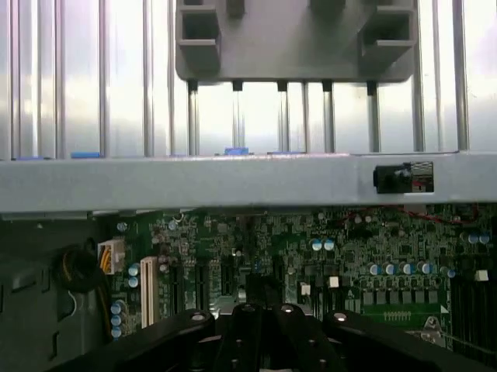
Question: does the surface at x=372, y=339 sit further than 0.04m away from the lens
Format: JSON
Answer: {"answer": true}

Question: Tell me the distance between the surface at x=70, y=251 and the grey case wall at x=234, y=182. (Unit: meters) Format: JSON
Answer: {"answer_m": 0.159}

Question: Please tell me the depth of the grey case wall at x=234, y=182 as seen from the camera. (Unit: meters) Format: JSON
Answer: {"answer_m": 0.098}

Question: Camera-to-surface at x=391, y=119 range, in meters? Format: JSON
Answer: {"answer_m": 0.269}

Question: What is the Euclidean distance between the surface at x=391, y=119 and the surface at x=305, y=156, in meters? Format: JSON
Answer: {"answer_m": 0.209}

